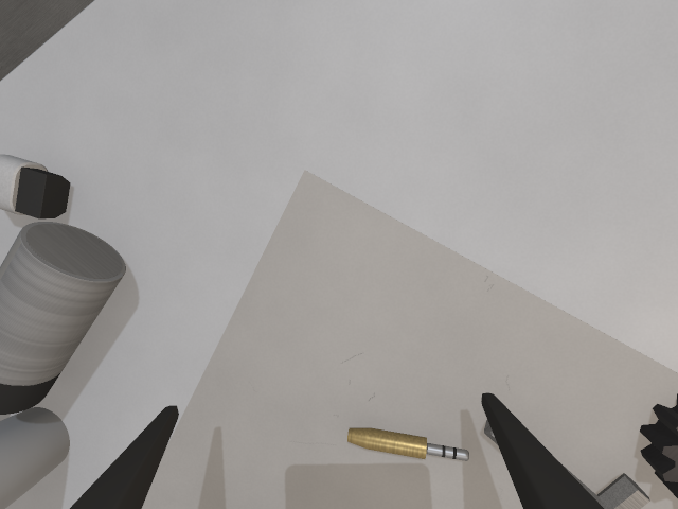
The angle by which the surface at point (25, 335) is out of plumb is 56 deg.
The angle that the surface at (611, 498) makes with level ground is 60 deg.
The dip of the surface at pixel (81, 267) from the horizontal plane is 90 deg.
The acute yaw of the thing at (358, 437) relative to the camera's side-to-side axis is 5 deg.
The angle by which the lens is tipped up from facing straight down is 12 deg.
